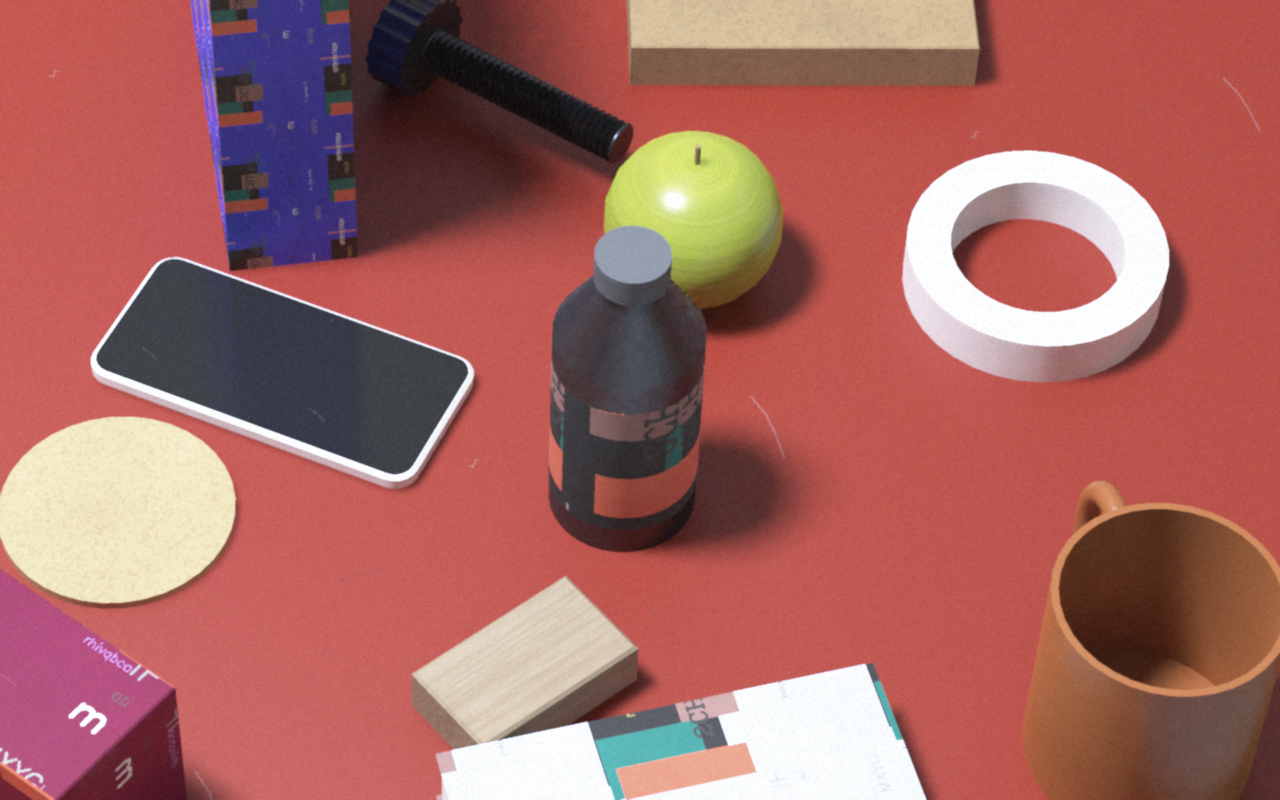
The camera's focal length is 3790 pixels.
* **the mug near [1154, 630] range from camera:** 5.0 feet
* **the block near [526, 671] depth:** 4.9 feet
* **the bottle near [626, 398] depth from viewpoint:** 4.8 feet
* **the coaster near [117, 512] depth value:** 5.1 feet
* **the spot at pixel [495, 545] observed depth:** 5.1 feet
* **the mug near [1154, 630] ↔ the bottle near [626, 398] distance:** 0.8 feet
* **the spot at pixel [674, 163] depth value:** 5.2 feet
* **depth reading for the spot at pixel [459, 696]:** 4.8 feet
